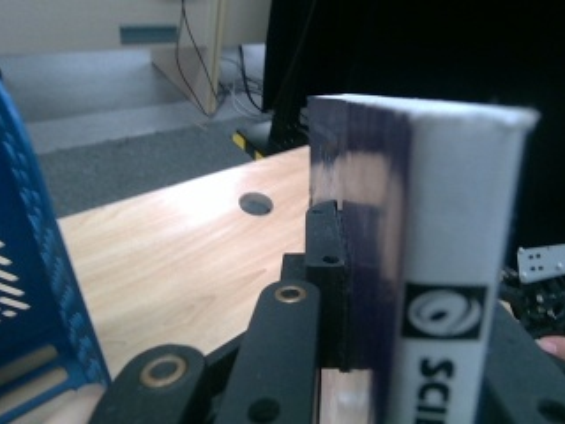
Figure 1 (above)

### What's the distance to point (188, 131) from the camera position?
The depth of point (188, 131) is 172 centimeters.

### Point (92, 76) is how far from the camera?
Relative to the camera, point (92, 76) sits at a depth of 187 centimeters.

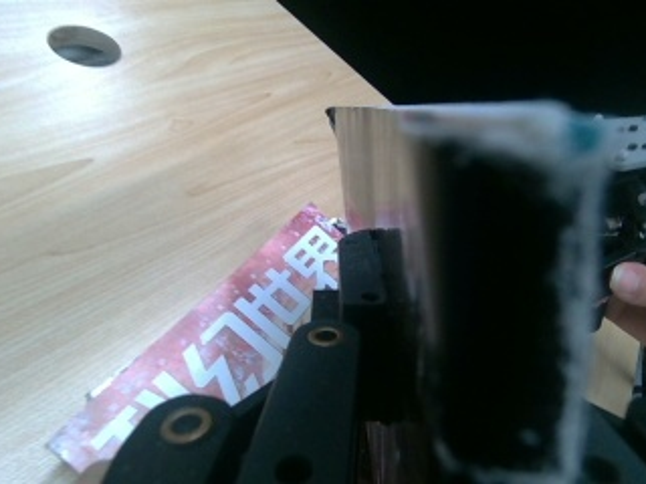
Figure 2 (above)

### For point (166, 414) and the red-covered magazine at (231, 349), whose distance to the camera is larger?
Of point (166, 414) and the red-covered magazine at (231, 349), the camera is farther from the red-covered magazine at (231, 349).

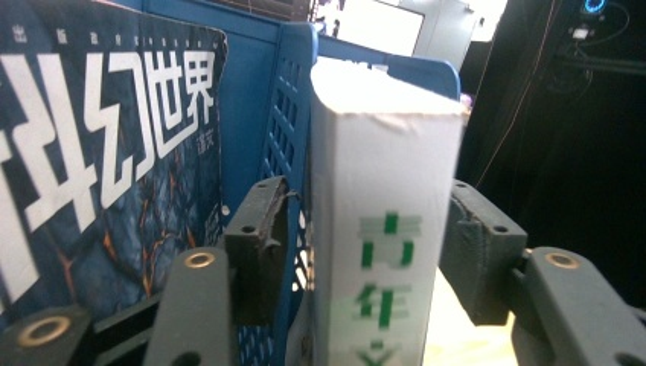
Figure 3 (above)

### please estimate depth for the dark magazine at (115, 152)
The estimated depth of the dark magazine at (115, 152) from the camera is 10 centimeters.

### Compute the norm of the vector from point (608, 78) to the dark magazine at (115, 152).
The estimated distance from the dark magazine at (115, 152) to point (608, 78) is 166 centimeters.

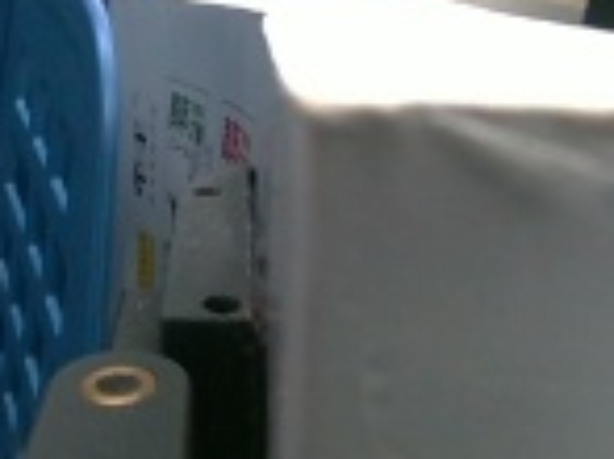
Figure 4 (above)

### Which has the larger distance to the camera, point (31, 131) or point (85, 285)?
Of point (31, 131) and point (85, 285), the one sitting further away is point (31, 131).

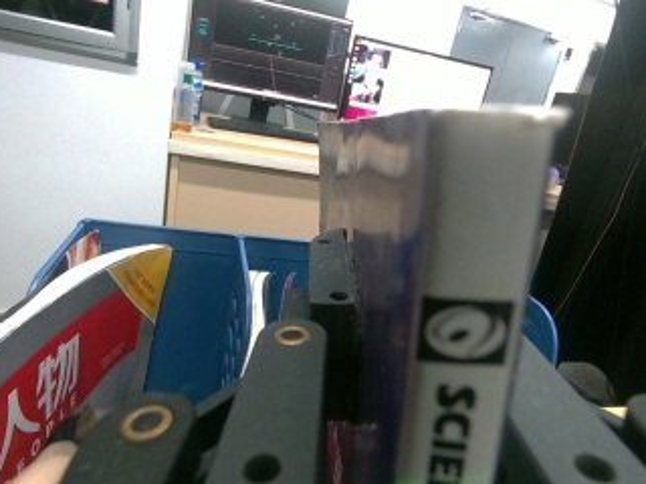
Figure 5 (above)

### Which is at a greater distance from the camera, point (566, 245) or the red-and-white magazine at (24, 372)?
Of point (566, 245) and the red-and-white magazine at (24, 372), the one farther from the camera is point (566, 245).

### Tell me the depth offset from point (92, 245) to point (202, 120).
The range offset of point (202, 120) beyond point (92, 245) is 137 centimeters.

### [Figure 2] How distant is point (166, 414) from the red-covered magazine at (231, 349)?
A string stretched from the red-covered magazine at (231, 349) to point (166, 414) would measure 16 centimeters.

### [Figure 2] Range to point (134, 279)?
Seen from the camera, point (134, 279) lies at a depth of 25 centimeters.

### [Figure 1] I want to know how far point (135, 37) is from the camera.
From the look of it, point (135, 37) is 143 centimeters from the camera.

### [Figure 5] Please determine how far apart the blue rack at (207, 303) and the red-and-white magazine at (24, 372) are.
Going straight from the blue rack at (207, 303) to the red-and-white magazine at (24, 372) covers 12 centimeters.

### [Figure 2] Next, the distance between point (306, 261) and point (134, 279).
distance from point (306, 261) to point (134, 279) is roughly 10 centimeters

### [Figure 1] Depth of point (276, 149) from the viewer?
Measured from the camera, point (276, 149) is 169 centimeters away.

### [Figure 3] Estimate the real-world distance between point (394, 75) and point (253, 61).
The direct distance between point (394, 75) and point (253, 61) works out to 10 centimeters.

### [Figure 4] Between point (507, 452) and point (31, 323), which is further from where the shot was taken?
Between point (31, 323) and point (507, 452), the greater distance from the camera belongs to point (31, 323).

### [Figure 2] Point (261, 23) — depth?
The distance between the camera and point (261, 23) comes out to 47 centimeters.

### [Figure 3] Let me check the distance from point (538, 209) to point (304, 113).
The distance from point (538, 209) to point (304, 113) is 168 centimeters.

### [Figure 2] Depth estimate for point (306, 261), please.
From the lens, point (306, 261) is about 26 centimeters away.

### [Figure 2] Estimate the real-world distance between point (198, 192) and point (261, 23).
The distance of point (198, 192) from point (261, 23) is about 26 centimeters.

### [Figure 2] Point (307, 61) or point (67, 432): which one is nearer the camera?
Comparing point (307, 61) and point (67, 432), the smaller distance from the camera belongs to point (67, 432).

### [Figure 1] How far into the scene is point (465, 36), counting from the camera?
The camera is separated from point (465, 36) by 120 centimeters.

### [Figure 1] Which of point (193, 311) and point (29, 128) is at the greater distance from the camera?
Of point (193, 311) and point (29, 128), the camera is farther from point (29, 128).

